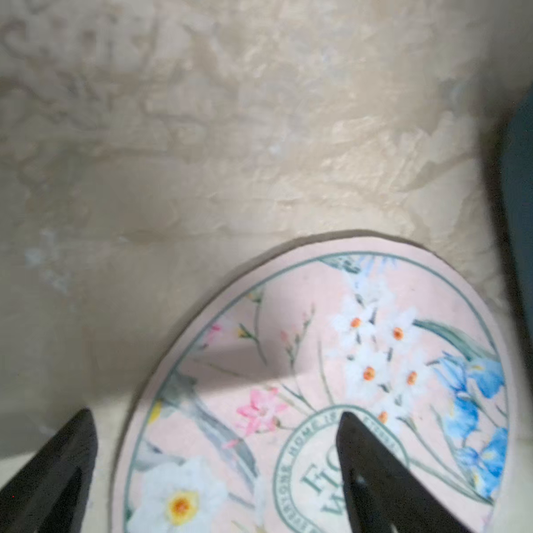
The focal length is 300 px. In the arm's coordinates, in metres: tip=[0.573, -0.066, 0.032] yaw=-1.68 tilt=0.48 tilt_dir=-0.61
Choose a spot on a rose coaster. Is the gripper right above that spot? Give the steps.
Rose coaster: at (355, 326)
Where the gripper would land: (226, 420)
Gap right in the image ≈ 0.049 m
Gap up in the image ≈ 0.027 m
Image right, in the arm's axes = (cos(yaw), sin(yaw)) = (cos(-1.68), sin(-1.68)) = (-0.109, -0.994)
Image up, in the arm's axes = (-sin(yaw), cos(yaw)) = (0.994, -0.109)
Move = gap right · image right + gap up · image up = 0.049 · (-0.109, -0.994) + 0.027 · (0.994, -0.109) = (0.021, -0.052) m
Target = tip + move = (0.573, -0.066) + (0.021, -0.052) = (0.594, -0.118) m
Length of the move = √(0.021² + (-0.052)²) = 0.056 m
Lined up (within 0.02 m)? 0.056 ≥ 0.02, so no
